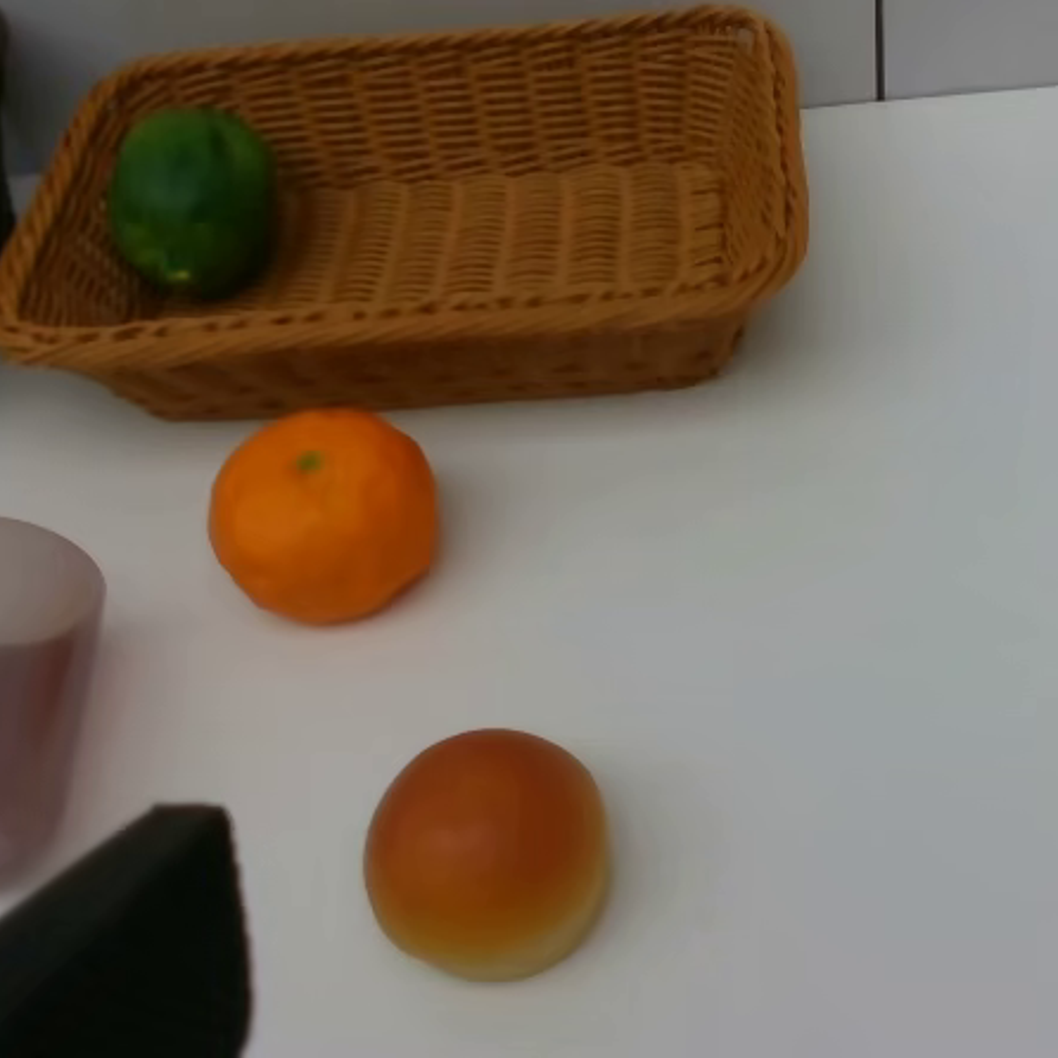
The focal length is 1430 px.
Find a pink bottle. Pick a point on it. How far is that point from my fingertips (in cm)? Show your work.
Where the fingertips would meet: at (787, 865), depth ≈ 12.0 cm
Pink bottle: at (39, 594), depth ≈ 44.6 cm
Forward = object depth - fingertip depth = 44.6 - 12.0 = 32.6 cm
Right of the fingertips ≈ -21.8 cm
Down from the fingertips ≈ -0.1 cm
Total distance = √(forward² + right² + down²) = √(32.6² + (-21.8)² + (-0.1)²) = 39.2 cm
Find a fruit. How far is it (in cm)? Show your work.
Position in the image: (323, 501)
Edge pixels: (209, 517), (437, 517)
Apparent span = 437 - 209 = 228 px
True span ≈ 7.1 cm
Depth = focal length · true span / apparent span = 1430 · 7.1 / 228 = 44.5 cm
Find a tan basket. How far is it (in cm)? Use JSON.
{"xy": [539, 209], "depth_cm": 61.2}
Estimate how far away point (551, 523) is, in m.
0.507
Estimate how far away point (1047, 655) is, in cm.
44.8
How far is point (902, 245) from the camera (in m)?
0.593
